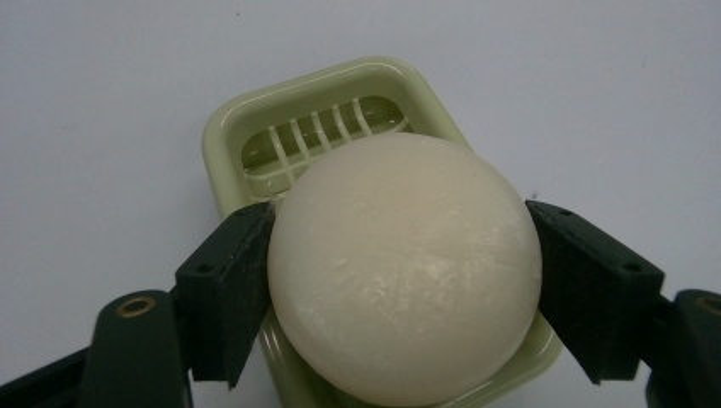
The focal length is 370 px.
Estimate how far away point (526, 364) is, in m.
0.10
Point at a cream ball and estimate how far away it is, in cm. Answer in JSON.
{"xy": [403, 252], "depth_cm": 7.3}
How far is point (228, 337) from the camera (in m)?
0.07
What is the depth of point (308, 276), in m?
0.07
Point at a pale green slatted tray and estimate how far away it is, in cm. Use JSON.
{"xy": [366, 97], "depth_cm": 14.9}
